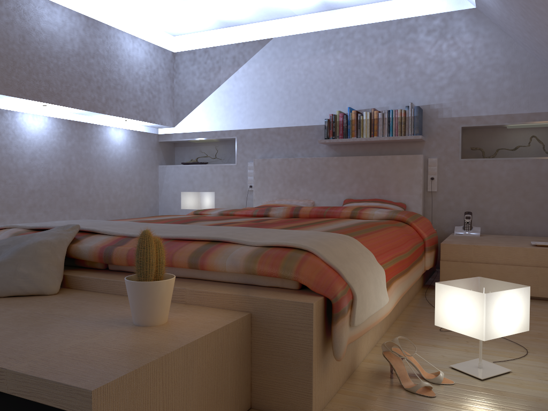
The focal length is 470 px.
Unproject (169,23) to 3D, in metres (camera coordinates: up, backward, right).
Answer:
(1.86, -4.87, -1.07)

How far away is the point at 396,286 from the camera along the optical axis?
221 cm

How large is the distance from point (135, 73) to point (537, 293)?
3975 mm

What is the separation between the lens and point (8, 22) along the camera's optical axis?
3.52 m

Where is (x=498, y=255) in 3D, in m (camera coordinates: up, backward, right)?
(-0.32, -3.08, 1.46)

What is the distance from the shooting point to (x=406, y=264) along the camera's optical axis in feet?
7.90

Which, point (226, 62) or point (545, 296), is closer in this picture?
point (545, 296)

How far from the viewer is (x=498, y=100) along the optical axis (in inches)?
153

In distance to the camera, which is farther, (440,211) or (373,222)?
(440,211)

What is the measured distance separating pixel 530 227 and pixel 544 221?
0.36 feet

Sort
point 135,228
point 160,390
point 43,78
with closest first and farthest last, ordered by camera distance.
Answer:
1. point 160,390
2. point 135,228
3. point 43,78

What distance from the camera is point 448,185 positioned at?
408 centimetres

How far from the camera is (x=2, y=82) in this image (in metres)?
3.48

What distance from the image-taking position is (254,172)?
4777mm

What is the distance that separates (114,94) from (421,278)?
3201mm

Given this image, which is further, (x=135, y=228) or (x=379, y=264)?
(x=135, y=228)

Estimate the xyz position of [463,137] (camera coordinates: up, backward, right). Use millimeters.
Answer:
(618, -4298, 1713)

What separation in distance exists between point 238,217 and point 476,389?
7.28 ft

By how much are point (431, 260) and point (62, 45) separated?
133 inches

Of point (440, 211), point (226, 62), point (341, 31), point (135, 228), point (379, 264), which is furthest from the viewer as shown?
point (226, 62)

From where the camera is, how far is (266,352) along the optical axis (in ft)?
4.83

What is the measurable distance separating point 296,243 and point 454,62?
10.2 feet

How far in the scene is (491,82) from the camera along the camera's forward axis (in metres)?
3.91
